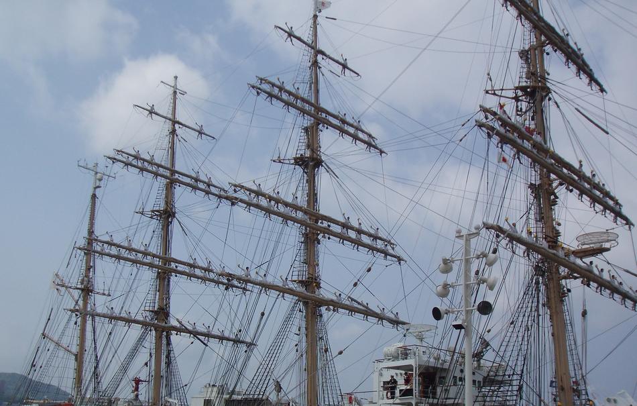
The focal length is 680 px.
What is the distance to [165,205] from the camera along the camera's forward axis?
4550 centimetres

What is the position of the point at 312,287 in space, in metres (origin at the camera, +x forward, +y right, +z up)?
(34.06, -0.28, -4.20)

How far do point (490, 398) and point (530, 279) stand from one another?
26.1 ft

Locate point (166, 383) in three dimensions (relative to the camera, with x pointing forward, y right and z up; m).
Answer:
(43.31, -9.61, -11.41)

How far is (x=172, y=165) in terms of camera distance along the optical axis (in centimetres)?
4694

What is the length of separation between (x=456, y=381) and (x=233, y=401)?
39.8 feet

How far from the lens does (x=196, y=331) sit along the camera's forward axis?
43.8 m

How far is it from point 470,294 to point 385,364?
56.3 ft

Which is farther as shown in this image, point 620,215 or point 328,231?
point 328,231

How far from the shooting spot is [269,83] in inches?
1385

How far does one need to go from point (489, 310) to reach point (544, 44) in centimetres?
1768

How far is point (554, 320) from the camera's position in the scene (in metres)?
25.2

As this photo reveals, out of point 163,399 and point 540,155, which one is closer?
point 540,155

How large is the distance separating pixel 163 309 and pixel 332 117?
16639mm

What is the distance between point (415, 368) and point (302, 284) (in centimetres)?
707

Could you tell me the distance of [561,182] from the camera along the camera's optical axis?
90.7ft

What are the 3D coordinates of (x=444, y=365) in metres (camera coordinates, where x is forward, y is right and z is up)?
(32.16, 5.91, -7.62)

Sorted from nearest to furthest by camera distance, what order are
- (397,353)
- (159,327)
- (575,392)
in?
(575,392)
(397,353)
(159,327)

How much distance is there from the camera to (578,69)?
29953mm

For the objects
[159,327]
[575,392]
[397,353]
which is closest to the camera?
[575,392]

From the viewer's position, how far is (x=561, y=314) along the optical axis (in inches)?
1000

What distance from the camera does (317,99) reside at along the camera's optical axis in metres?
37.8
